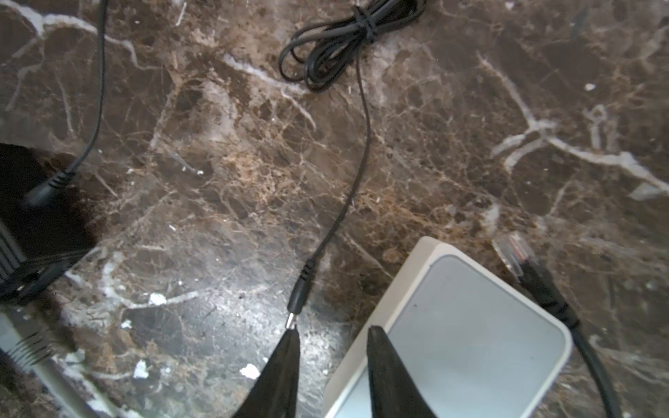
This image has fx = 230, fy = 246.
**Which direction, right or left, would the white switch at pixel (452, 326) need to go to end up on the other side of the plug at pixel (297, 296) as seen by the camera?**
left

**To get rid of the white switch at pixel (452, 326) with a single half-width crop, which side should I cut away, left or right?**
right

